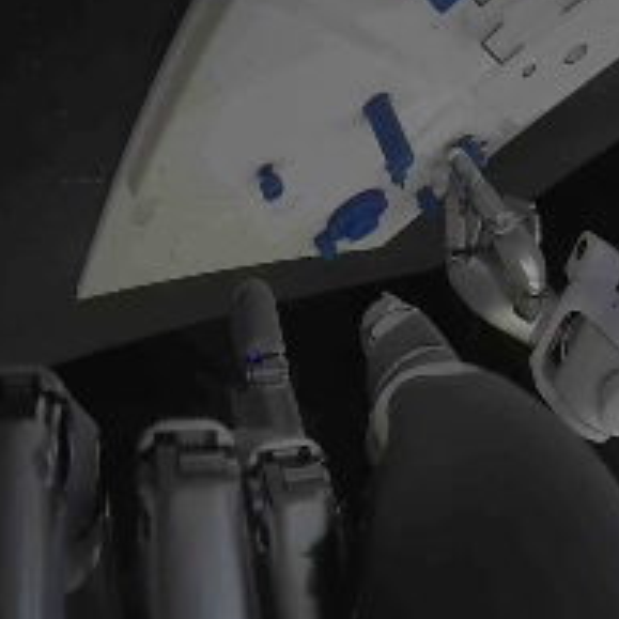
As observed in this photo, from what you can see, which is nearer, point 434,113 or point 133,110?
point 133,110

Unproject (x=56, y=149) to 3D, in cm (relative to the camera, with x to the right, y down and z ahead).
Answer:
(-12.4, -6.5, 18.9)

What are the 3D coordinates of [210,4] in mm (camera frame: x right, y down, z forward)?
(-41, -98, 159)

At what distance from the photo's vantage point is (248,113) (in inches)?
8.23

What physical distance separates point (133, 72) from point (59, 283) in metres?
0.15

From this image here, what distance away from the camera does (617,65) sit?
0.36 meters

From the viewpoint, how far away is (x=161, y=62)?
18.3 cm

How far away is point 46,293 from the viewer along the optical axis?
10.93 inches

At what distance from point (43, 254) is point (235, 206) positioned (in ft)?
0.43

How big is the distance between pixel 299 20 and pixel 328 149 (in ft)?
0.33

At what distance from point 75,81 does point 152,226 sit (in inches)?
4.52

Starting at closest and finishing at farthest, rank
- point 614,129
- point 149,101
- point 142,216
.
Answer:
point 149,101 < point 142,216 < point 614,129

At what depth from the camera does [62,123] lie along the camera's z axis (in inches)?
7.07

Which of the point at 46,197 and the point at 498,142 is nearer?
the point at 46,197

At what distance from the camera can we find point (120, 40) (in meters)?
0.16

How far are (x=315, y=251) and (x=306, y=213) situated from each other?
9.8cm

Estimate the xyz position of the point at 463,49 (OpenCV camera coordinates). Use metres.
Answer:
(0.096, -0.139, 0.254)

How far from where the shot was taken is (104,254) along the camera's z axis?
0.895 ft

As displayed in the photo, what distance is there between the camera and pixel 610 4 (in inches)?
9.71

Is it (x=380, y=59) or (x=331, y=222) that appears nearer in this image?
(x=380, y=59)

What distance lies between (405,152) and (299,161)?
2.68 inches

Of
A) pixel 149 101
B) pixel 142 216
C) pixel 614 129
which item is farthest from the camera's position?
pixel 614 129

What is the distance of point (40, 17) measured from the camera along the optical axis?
0.13 metres
